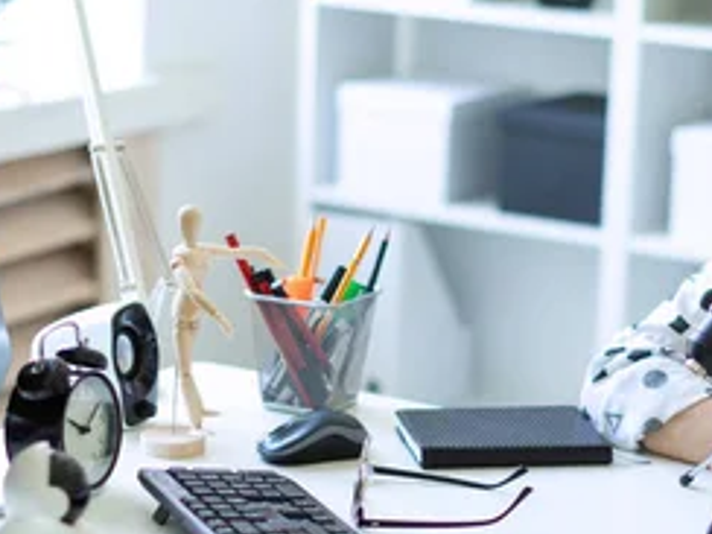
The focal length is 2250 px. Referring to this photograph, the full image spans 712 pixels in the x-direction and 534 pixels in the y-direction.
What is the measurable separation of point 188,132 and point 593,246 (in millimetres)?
647

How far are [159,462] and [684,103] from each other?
1694 mm

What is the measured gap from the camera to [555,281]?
375 centimetres

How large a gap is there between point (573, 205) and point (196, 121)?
58 centimetres

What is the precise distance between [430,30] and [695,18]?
0.53 m

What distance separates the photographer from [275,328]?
203cm

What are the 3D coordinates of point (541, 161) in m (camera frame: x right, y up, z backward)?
(0.28, 0.16, -3.40)

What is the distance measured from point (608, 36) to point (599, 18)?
3 cm

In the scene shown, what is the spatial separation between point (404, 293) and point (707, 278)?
1556 millimetres

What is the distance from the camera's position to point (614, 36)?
3.27 metres

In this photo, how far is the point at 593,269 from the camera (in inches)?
146

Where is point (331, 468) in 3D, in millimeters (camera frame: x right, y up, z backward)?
(-21, -169, -1889)

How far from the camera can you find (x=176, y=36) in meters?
3.37

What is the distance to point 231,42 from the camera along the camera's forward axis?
3522 mm

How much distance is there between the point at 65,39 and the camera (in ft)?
10.8

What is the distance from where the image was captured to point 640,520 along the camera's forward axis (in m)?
1.77

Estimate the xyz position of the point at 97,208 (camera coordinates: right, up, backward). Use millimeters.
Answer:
(-363, 82, -3233)

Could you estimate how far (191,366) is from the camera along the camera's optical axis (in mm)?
1988

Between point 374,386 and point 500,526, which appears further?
point 374,386

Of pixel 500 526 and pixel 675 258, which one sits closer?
pixel 500 526

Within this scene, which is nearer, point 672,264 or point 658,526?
point 658,526
